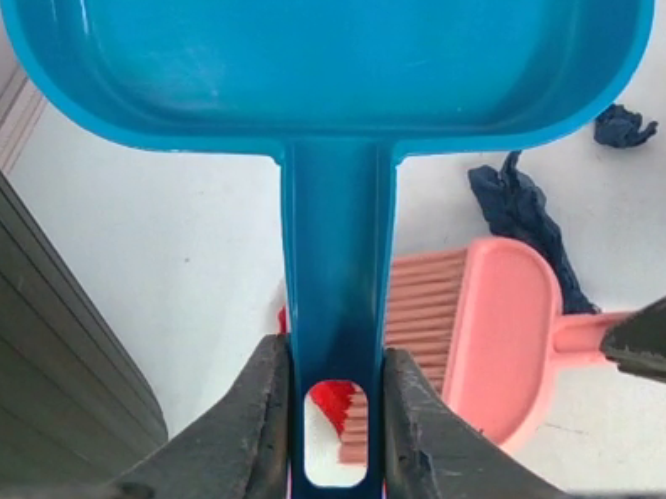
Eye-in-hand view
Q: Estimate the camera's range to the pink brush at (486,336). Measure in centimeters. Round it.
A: 34
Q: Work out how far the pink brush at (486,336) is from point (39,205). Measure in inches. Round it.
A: 12
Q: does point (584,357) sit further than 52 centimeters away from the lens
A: No
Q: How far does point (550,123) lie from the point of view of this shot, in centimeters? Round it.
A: 13
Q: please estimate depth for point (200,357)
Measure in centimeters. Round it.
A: 42
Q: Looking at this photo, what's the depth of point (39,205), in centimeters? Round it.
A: 48
